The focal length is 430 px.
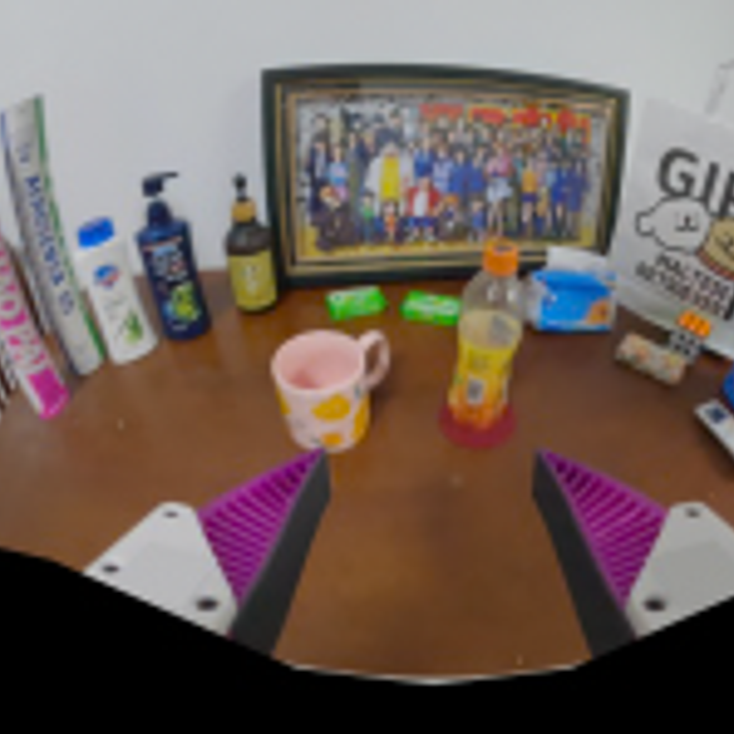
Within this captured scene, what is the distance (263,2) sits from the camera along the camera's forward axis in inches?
18.46

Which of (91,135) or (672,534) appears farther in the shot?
(91,135)

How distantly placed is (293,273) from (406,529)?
0.449 m

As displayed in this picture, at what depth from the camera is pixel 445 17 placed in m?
0.503

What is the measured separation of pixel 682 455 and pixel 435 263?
0.479m

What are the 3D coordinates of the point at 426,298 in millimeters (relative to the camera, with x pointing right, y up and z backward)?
(87, 102, -632)

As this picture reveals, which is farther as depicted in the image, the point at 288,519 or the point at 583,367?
the point at 583,367

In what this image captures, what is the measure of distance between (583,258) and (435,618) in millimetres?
506

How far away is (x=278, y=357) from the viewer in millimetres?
443

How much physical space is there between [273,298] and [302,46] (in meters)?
0.400

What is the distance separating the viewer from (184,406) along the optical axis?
516 mm

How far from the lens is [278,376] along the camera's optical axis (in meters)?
0.418

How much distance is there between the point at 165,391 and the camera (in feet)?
1.754

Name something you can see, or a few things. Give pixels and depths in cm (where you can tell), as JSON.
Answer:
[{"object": "pink mug", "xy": [327, 386]}, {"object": "blue cup", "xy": [573, 293], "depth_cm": 56.9}, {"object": "clear bottle", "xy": [485, 352]}, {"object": "brown wooden table", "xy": [426, 534], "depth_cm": 38.2}]

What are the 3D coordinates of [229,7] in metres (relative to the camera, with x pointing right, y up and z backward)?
(-0.248, 0.533, -0.465)

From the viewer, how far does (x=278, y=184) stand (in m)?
0.604

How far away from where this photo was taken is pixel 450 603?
327mm

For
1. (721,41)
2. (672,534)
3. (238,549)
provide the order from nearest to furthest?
(672,534) < (238,549) < (721,41)
